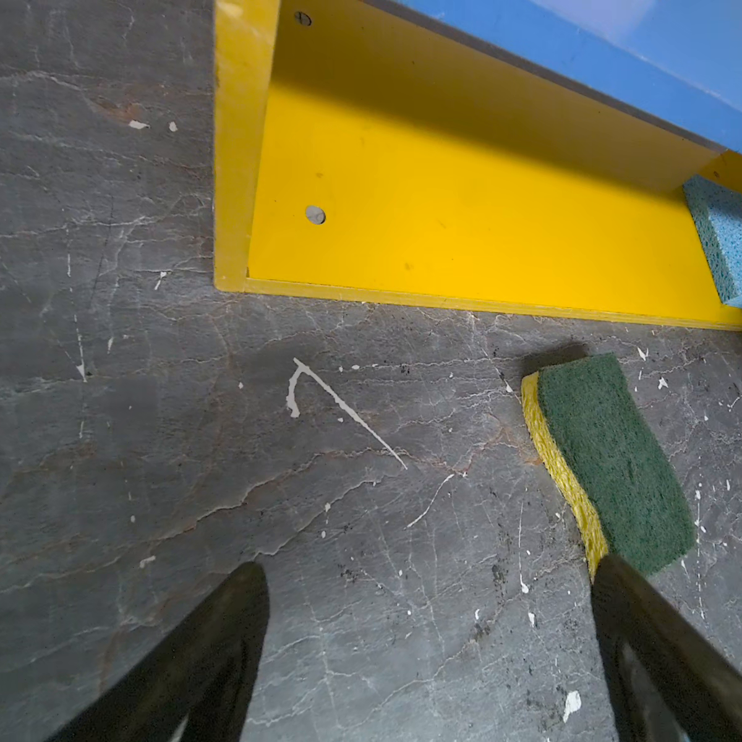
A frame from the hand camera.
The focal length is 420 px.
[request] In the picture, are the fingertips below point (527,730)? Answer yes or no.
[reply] No
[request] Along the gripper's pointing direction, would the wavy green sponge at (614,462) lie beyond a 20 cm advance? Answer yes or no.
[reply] No
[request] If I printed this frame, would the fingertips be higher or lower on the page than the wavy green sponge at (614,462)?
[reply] Lower
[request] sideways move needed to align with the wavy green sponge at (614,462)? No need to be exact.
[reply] 0.10 m to the right
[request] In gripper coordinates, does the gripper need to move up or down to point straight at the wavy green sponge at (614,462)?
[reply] Down
